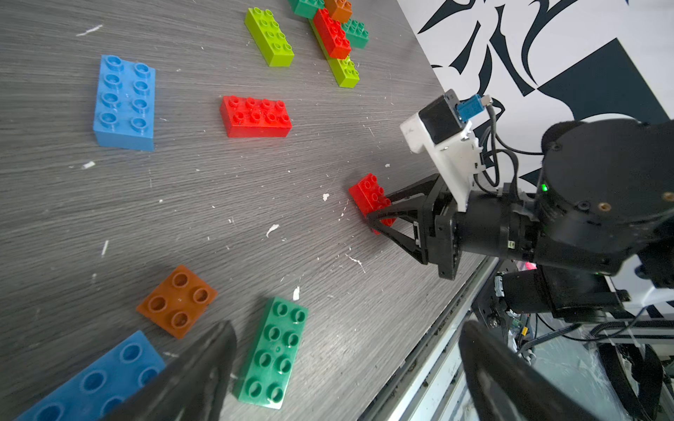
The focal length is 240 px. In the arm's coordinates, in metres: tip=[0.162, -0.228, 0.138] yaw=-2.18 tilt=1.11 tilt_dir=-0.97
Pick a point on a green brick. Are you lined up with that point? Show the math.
Green brick: pixel (272, 351)
Where the gripper would land if it went straight down: (259, 340)
Error right in the image: about 0.010 m
Error up in the image: about -0.006 m
Image right, in the arm's axes = (cos(yaw), sin(yaw)) = (cos(-2.18), sin(-2.18)) = (-0.572, -0.820)
Image up, in the arm's axes = (-sin(yaw), cos(yaw)) = (0.820, -0.572)
Move = error right * image right + error up * image up = 0.010 * (-0.572, -0.820) + (-0.006) * (0.820, -0.572) = (-0.011, -0.005) m
New position = tip + move = (0.162, -0.228) + (-0.011, -0.005) = (0.151, -0.233) m
Distance to move = sqrt((-0.011)^2 + (-0.005)^2) = 0.012 m
Lined up (within 0.02 m)? 0.012 < 0.02, so yes
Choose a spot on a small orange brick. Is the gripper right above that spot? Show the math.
Small orange brick: pixel (177, 301)
Where the gripper would land if it went straight down: (259, 340)
Error right in the image: about -0.056 m
Error up in the image: about 0.021 m
Image right, in the arm's axes = (cos(yaw), sin(yaw)) = (cos(-2.18), sin(-2.18)) = (-0.572, -0.820)
Image up, in the arm's axes = (-sin(yaw), cos(yaw)) = (0.820, -0.572)
Move = error right * image right + error up * image up = -0.056 * (-0.572, -0.820) + 0.021 * (0.820, -0.572) = (0.049, 0.034) m
New position = tip + move = (0.162, -0.228) + (0.049, 0.034) = (0.211, -0.194) m
Distance to move = sqrt(0.049^2 + 0.034^2) = 0.060 m
Lined up (within 0.02 m)? 0.060 >= 0.02, so no
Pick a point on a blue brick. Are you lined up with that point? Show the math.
Blue brick: pixel (95, 379)
Where the gripper would land if it went straight down: (259, 340)
Error right in the image: about -0.081 m
Error up in the image: about -0.016 m
Image right, in the arm's axes = (cos(yaw), sin(yaw)) = (cos(-2.18), sin(-2.18)) = (-0.572, -0.820)
Image up, in the arm's axes = (-sin(yaw), cos(yaw)) = (0.820, -0.572)
Move = error right * image right + error up * image up = -0.081 * (-0.572, -0.820) + (-0.016) * (0.820, -0.572) = (0.033, 0.076) m
New position = tip + move = (0.162, -0.228) + (0.033, 0.076) = (0.195, -0.152) m
Distance to move = sqrt(0.033^2 + 0.076^2) = 0.083 m
Lined up (within 0.02 m)? 0.083 >= 0.02, so no
